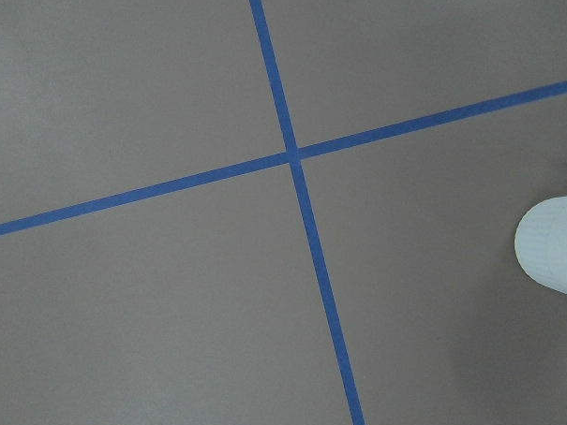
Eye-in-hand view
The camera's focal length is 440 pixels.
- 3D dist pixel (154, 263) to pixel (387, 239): 8 inches.
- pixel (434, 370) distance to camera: 15 inches.
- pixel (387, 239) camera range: 15 inches.
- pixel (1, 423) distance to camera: 16 inches.
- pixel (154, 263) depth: 15 inches.
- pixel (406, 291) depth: 15 inches.
